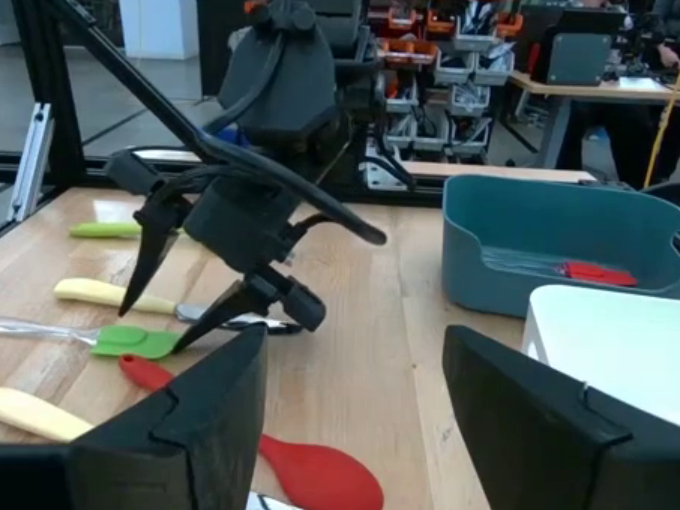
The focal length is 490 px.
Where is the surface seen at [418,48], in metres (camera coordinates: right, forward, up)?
(0.311, 1.976, 0.831)

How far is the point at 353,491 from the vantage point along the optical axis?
0.867 feet

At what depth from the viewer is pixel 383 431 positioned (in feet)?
1.003

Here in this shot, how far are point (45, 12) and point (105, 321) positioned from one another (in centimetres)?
39.4

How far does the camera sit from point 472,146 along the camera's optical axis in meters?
2.121

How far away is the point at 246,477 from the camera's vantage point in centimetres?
8.7

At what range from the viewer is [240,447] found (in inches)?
3.14

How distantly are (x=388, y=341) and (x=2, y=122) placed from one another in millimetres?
3270

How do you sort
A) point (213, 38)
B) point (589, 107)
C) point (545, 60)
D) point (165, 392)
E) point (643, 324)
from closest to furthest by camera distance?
point (165, 392) < point (643, 324) < point (545, 60) < point (589, 107) < point (213, 38)

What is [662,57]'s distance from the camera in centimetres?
217.8

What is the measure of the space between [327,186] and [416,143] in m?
1.572

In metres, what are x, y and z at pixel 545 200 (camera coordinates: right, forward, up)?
(0.197, 0.479, 0.053)

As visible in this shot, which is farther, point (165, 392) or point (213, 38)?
point (213, 38)

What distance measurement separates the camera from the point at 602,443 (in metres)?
0.060

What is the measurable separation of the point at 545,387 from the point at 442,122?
7.119ft

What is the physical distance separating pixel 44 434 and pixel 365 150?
479 millimetres

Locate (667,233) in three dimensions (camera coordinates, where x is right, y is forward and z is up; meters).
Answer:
(0.286, 0.441, 0.019)

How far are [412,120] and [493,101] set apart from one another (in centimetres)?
33.6

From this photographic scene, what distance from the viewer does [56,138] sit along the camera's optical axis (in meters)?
0.595

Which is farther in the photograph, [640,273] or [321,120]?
[640,273]

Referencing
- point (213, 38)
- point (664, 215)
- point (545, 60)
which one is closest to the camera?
point (664, 215)

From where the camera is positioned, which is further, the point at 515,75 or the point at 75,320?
the point at 515,75

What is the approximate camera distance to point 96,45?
21.14 inches
